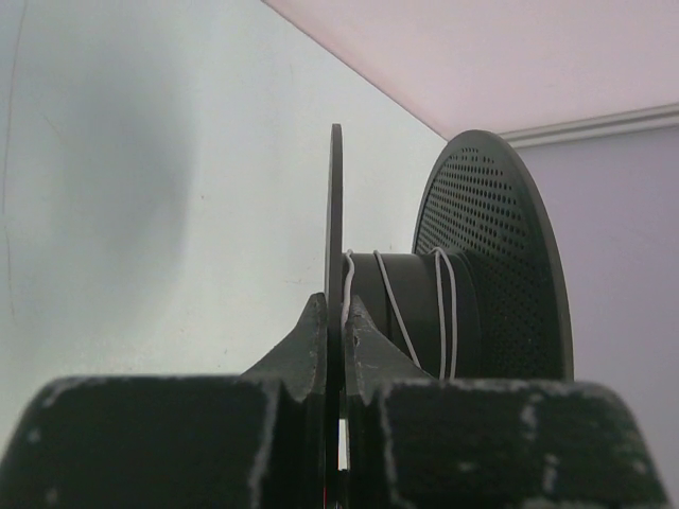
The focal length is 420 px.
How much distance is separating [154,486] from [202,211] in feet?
1.32

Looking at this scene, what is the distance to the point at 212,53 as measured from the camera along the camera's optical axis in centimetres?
41.3

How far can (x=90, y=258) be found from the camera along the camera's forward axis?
33.1 centimetres

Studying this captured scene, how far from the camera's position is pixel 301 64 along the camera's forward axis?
0.51 meters

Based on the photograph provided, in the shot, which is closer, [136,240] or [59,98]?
[59,98]

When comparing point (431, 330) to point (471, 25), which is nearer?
point (431, 330)

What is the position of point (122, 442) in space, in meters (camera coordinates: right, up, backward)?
(-0.017, -0.014, -0.031)

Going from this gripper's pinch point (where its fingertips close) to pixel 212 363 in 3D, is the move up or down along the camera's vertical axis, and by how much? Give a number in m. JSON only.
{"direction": "down", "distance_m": 0.089}

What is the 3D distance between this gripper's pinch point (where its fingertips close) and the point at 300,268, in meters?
0.37

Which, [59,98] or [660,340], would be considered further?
[660,340]

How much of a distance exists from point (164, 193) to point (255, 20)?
0.23m

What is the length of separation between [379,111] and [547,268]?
0.55m

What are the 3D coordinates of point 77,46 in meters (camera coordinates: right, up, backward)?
(-0.207, 0.166, -0.321)

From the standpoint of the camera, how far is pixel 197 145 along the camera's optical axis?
40.2 centimetres

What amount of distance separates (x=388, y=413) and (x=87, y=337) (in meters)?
0.37

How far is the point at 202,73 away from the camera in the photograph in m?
0.41

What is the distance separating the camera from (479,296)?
0.598ft

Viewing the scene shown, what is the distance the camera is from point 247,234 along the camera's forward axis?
450 millimetres

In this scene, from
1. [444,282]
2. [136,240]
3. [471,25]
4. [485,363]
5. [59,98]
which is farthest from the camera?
[471,25]

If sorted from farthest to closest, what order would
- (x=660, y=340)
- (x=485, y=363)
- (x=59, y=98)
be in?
(x=660, y=340) > (x=59, y=98) > (x=485, y=363)

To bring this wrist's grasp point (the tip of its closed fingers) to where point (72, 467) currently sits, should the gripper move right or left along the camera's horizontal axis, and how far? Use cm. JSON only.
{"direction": "left", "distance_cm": 1.8}

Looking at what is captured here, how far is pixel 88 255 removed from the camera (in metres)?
0.33

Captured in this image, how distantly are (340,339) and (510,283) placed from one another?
8.4 cm

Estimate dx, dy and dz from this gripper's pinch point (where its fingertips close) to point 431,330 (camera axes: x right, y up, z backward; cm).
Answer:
(4.0, -1.4, -3.2)

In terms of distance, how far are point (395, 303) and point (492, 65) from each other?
513mm

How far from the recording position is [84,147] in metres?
0.33

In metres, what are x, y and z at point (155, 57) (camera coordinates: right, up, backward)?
(-0.168, 0.179, -0.368)
